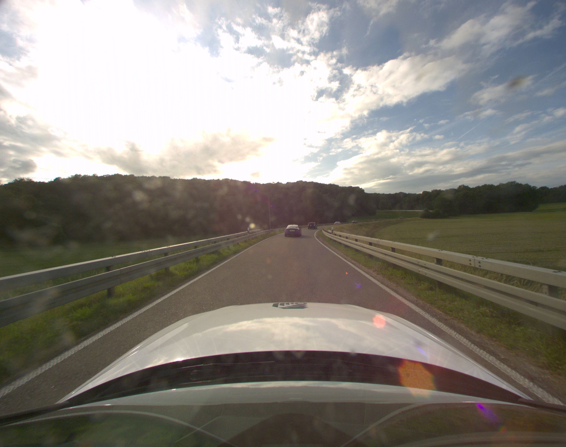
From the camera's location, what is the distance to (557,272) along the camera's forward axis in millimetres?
20960

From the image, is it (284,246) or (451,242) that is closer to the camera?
(284,246)

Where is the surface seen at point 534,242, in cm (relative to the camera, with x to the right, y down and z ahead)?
(4567, 373, 3908)

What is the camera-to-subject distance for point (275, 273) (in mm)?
7040

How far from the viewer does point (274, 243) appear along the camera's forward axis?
16962 mm

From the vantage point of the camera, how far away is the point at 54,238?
258 ft

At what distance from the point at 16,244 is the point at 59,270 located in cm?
6847

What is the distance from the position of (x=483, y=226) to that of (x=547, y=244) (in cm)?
4180

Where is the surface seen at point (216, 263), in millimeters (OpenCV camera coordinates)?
(-2920, 1665, 8739)

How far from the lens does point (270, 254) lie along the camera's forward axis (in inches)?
446

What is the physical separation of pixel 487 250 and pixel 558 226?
54.1m

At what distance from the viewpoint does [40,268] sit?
3453 cm

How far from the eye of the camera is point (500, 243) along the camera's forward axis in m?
40.8

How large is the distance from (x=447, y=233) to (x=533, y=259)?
34.0 m

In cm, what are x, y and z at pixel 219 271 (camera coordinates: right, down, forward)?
(-240, 172, 751)

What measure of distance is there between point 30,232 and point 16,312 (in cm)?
11257

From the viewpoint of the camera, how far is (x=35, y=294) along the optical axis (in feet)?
9.96

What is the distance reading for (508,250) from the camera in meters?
34.4

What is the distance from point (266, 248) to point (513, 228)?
273 ft

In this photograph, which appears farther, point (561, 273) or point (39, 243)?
point (39, 243)

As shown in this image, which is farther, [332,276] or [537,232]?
[537,232]

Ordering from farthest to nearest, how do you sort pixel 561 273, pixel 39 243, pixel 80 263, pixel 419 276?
pixel 39 243, pixel 80 263, pixel 561 273, pixel 419 276

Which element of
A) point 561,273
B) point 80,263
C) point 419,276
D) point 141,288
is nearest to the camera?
point 419,276
